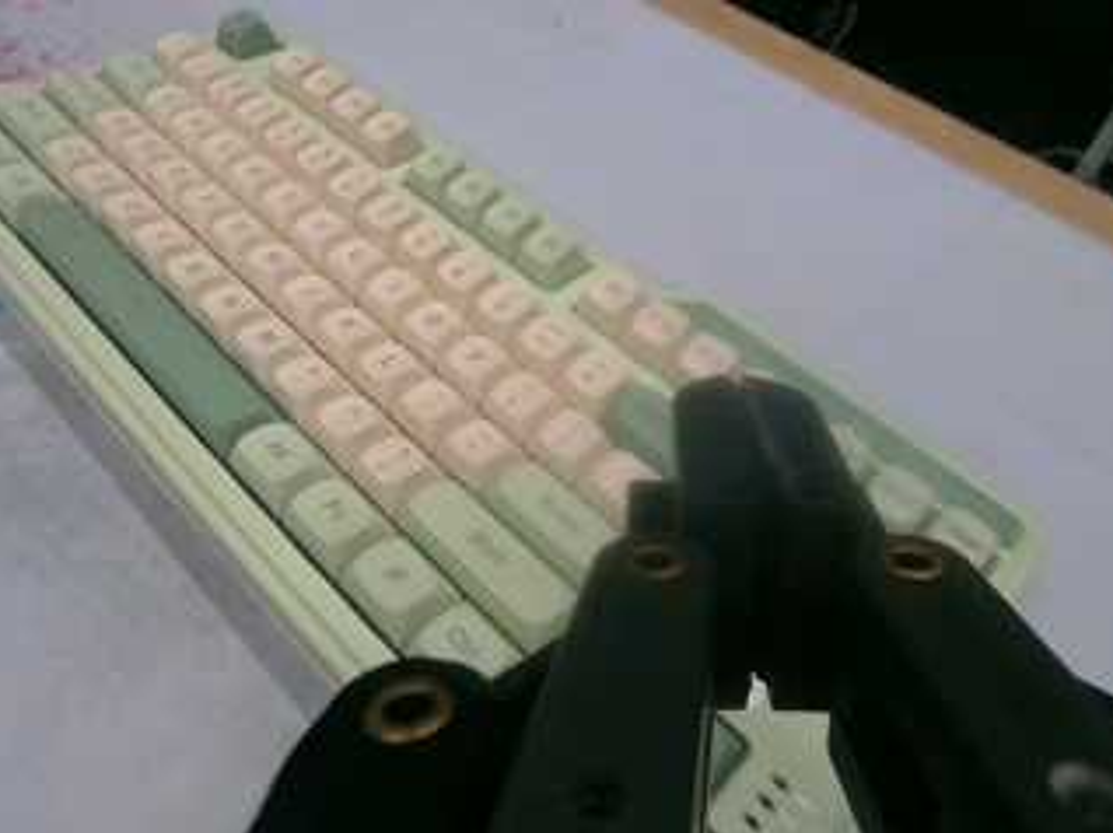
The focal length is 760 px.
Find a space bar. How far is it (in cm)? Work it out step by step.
Pixel: (204, 386)
Opposite edges: (116, 345), (165, 299)
Size in the image = √((165 − 116)² + (345 − 299)²) = 67 px
Physical size ≈ 1.7 cm
Distance = focal length × physical size / size in the image = 760 × 1.7 / 67 = 19.3 cm
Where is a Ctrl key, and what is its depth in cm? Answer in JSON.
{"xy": [456, 638], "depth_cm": 16.3}
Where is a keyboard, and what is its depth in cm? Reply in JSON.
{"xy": [372, 358], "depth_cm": 20.8}
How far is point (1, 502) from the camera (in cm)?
19.5
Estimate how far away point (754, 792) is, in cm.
15.8
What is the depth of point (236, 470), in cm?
18.9
